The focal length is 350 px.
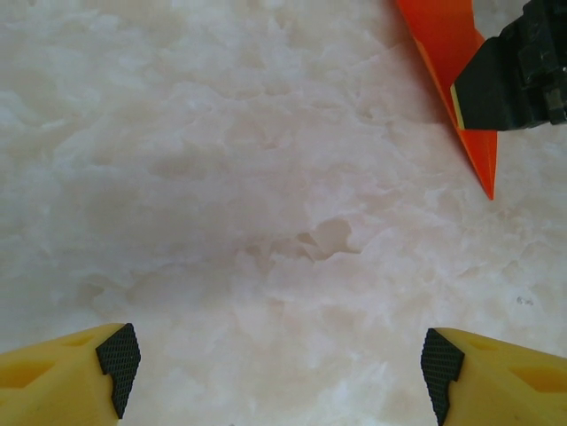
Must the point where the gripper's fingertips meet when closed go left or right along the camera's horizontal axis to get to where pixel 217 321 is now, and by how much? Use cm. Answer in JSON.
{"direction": "left", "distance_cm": 3.7}

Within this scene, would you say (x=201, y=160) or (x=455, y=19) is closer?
(x=201, y=160)

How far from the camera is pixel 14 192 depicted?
0.663 feet

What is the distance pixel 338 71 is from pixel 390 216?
0.12 m

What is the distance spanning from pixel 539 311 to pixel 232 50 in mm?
308

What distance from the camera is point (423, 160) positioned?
0.911 feet

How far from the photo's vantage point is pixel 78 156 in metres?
0.22

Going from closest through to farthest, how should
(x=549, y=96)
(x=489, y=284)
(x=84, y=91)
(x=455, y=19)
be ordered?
(x=549, y=96) → (x=84, y=91) → (x=489, y=284) → (x=455, y=19)

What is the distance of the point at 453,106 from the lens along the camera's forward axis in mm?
275

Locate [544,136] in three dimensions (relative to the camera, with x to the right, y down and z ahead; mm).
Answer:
(246, -73, 318)

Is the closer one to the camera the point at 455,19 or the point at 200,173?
the point at 200,173

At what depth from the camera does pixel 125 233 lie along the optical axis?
0.21m

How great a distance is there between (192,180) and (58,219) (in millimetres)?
82

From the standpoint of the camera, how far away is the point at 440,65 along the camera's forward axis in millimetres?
281

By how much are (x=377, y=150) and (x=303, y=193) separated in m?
0.07

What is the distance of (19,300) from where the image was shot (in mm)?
188

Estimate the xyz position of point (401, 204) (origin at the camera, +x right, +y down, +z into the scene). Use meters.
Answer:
(0.093, -0.009, 0.261)

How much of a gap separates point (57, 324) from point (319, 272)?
15.6 cm

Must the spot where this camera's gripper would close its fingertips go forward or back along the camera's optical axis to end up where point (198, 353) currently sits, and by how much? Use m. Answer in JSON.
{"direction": "forward", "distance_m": 0.108}

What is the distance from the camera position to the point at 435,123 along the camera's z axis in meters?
0.29

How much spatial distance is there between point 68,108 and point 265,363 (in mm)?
203

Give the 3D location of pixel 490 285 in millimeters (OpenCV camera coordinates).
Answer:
(160, 52, 260)

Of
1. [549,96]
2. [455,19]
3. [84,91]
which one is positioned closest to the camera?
[549,96]

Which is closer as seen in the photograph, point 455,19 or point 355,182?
point 355,182

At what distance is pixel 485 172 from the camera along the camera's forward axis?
0.28 metres

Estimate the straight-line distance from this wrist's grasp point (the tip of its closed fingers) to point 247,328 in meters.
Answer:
0.12

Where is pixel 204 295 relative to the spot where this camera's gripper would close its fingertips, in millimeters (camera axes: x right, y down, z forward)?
(-45, 14, 117)
